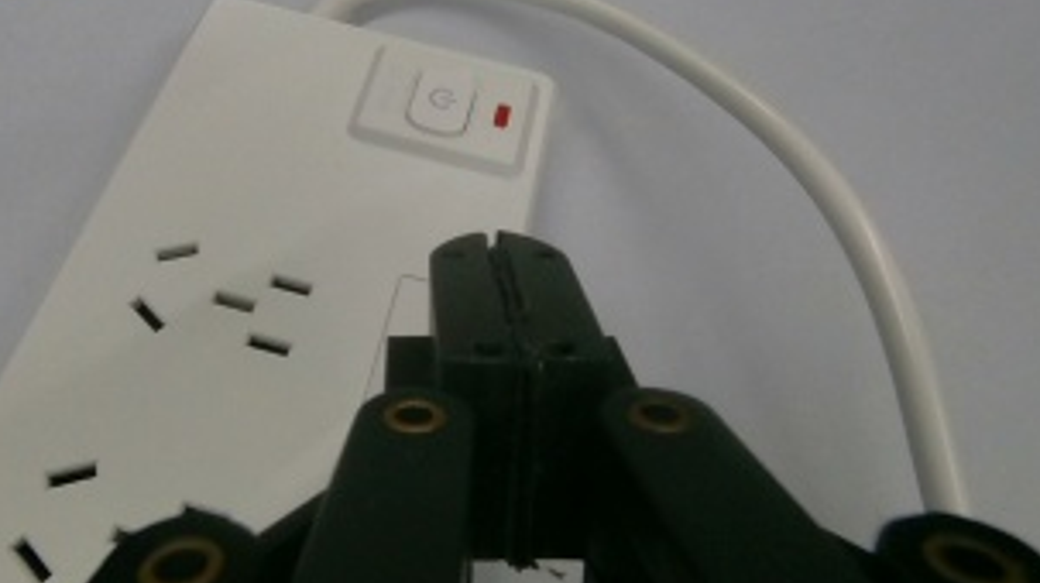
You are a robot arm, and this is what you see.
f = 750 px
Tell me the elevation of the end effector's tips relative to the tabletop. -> approx. 5.2 centimetres
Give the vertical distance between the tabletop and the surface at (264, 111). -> approx. 2.5 centimetres
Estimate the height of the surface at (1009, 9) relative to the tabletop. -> approx. 0.0 centimetres
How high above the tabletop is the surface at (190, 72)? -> approx. 2.5 centimetres
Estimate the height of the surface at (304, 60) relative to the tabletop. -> approx. 2.5 centimetres
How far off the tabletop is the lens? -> approx. 15.5 centimetres
